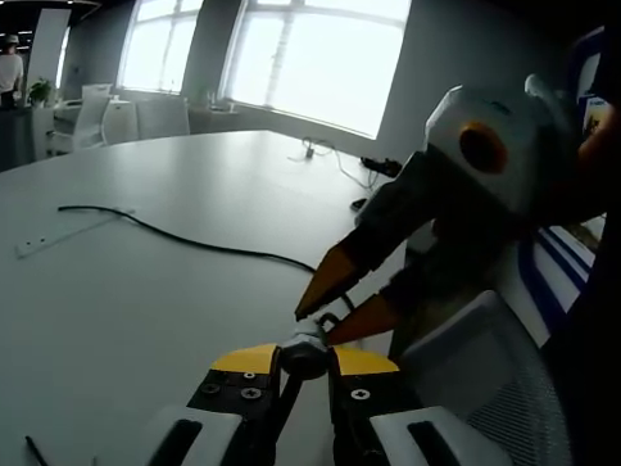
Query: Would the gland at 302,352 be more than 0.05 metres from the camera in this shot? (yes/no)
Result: yes
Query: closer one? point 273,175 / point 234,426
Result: Point 234,426 is the nearer one.
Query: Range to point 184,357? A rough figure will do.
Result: It's about 0.27 metres away.
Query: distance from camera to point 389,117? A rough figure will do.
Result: About 2.13 metres.
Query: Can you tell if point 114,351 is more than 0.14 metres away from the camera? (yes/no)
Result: yes
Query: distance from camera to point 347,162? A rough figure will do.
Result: Somewhere near 1.62 metres.
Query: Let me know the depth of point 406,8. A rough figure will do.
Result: It's about 1.72 metres away.
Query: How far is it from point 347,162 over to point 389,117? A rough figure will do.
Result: 0.88 metres or so.
